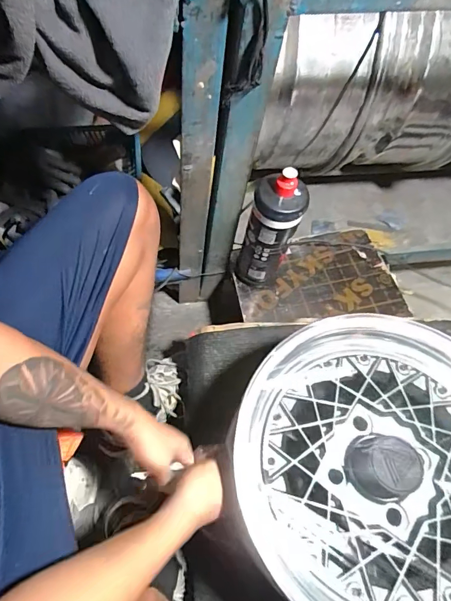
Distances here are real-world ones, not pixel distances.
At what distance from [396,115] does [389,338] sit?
1.570ft

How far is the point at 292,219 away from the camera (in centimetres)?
62.6

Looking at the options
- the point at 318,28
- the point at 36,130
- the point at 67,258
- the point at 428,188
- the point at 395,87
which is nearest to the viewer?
the point at 67,258

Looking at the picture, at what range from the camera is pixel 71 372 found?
0.47 metres

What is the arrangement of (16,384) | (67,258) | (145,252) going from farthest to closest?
(145,252), (67,258), (16,384)

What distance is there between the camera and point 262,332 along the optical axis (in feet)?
2.48

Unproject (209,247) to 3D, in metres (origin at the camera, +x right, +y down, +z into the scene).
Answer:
(-0.033, -0.101, 0.761)

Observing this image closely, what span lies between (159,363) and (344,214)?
66.1 centimetres

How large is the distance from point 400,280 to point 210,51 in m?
0.82

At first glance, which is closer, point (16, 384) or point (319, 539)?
point (16, 384)

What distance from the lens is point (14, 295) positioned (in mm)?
487

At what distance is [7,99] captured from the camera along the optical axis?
41.86 inches

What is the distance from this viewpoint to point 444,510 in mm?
551

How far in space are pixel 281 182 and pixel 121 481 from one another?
0.61 metres

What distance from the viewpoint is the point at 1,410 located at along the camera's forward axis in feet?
1.36

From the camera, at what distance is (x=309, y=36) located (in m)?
0.65

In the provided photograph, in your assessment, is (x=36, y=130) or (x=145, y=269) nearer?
(x=145, y=269)

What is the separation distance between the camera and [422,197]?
1187mm

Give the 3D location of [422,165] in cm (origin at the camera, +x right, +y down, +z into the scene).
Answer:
(43.8, -30.6, 95.9)

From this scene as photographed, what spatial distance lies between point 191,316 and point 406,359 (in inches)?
18.96

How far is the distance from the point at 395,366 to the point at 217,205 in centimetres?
35.6

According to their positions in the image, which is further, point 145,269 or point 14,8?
point 145,269

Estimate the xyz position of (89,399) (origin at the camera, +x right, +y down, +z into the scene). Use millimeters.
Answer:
(-163, 116, 481)
